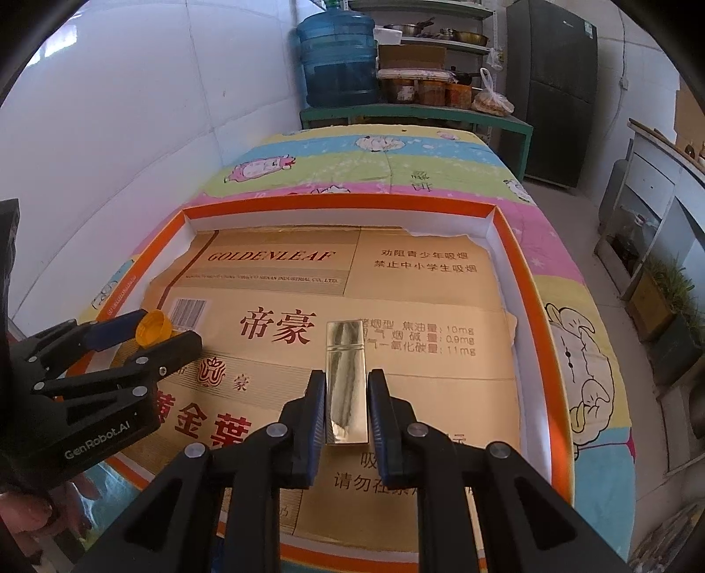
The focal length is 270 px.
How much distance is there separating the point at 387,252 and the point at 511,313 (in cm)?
9.9

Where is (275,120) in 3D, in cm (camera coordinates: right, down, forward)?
(-20.4, -51.9, 59.6)

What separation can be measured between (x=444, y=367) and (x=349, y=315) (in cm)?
6.1

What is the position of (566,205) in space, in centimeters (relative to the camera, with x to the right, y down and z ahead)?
(144.0, -67.9, 126.5)

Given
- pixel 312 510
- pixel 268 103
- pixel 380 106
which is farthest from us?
pixel 380 106

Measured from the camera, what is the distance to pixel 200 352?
0.147 m

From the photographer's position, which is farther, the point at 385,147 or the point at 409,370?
the point at 385,147

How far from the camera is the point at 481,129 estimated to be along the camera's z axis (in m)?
1.427

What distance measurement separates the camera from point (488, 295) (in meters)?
0.162

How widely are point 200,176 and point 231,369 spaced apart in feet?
1.316

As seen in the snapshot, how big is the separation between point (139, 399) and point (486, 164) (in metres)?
0.469

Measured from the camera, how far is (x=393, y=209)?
206 mm

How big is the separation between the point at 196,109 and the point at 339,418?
0.512 meters

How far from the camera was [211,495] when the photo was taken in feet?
0.180

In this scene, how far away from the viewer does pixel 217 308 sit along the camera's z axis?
168 millimetres

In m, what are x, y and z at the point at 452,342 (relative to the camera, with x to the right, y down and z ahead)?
(0.057, 0.019, 0.143)

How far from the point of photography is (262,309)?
165mm

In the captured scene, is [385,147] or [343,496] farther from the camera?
[385,147]

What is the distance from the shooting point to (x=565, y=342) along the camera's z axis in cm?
13.7

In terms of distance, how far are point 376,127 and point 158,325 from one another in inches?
22.51

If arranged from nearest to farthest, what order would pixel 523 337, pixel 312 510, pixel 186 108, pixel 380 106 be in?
pixel 312 510
pixel 523 337
pixel 186 108
pixel 380 106

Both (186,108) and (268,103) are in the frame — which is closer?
(186,108)

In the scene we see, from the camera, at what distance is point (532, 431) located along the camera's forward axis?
102 mm
